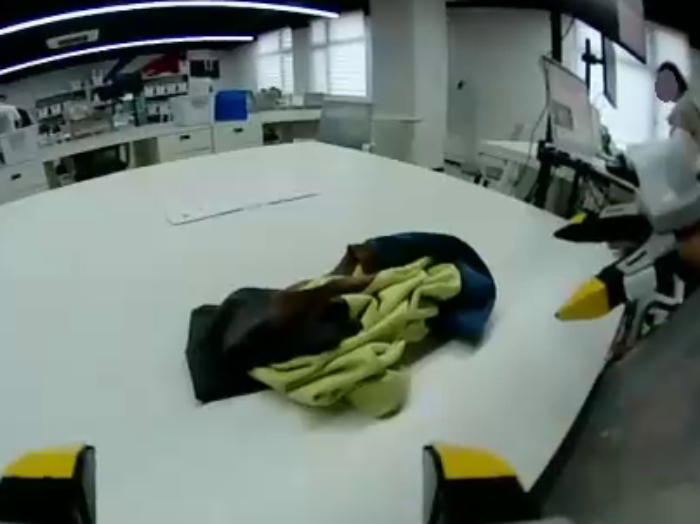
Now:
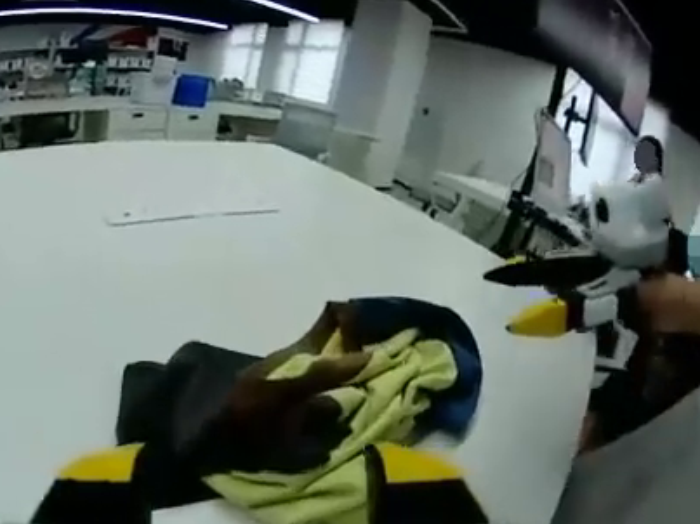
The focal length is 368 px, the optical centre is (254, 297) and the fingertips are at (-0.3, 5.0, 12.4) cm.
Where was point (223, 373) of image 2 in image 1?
[263, 300]
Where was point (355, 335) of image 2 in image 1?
[373, 266]
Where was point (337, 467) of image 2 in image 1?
[352, 350]
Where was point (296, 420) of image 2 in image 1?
[315, 316]
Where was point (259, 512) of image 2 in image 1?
[293, 393]
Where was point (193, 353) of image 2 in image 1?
[242, 295]
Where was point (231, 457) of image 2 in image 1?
[270, 355]
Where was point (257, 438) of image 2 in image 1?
[289, 336]
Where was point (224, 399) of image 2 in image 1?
[262, 314]
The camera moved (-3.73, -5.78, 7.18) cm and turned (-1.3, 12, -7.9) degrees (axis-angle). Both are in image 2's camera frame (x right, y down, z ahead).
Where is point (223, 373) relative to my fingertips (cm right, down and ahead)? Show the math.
In image 1: (263, 300)
Lens distortion: small
Corrected for the turn = (263, 300) rotated by (1.3, -12, 7.9) degrees = (185, 287)
Parallax in y = 287 - 373 = -86 px
Pixels from centre = 287 - 297 = -10 px
Depth = (focal length × move down - pixels from centre × move ahead) / parallax = (368 × (-5.78) - (-10) × 7.18) / (-86) = (-2127.04 - (-71.8)) / (-86) = -2055.24 / (-86) = 23.9 cm
Right of the camera = (x - centre x) × depth / focal length = (223 - 254) × 23.9 / 368 = -2.0 cm
Down from the camera = (y - centre y) × depth / focal length = (373 - 297) × 23.9 / 368 = 4.9 cm
From the fingertips = (right, down, depth) - fingertips = (-2.0, 4.9, 23.9) - (-0.3, 5.0, 12.4) = (-1.7, -0.1, 11.5) cm
Would closing now pinch that exact spot? no
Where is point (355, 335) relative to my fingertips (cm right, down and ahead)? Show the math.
In image 1: (373, 266)
Lens distortion: small
Corrected for the turn = (373, 266) rotated by (1.3, -12, 7.9) degrees = (296, 270)
Parallax in y = 270 - 335 = -65 px
Pixels from centre = 270 - 297 = -27 px
Depth = (focal length × move down - pixels from centre × move ahead) / parallax = (368 × (-5.78) - (-27) × 7.18) / (-65) = (-2127.04 - (-193.86)) / (-65) = -1933.18 / (-65) = 29.7 cm
Right of the camera ≈ 8.4 cm
Down from the camera ≈ 3.2 cm
From the fingertips = (right, down, depth) - fingertips = (8.4, 3.2, 29.7) - (-0.3, 5.0, 12.4) = (8.7, -1.8, 17.3) cm
Would closing now pinch that exact spot? no
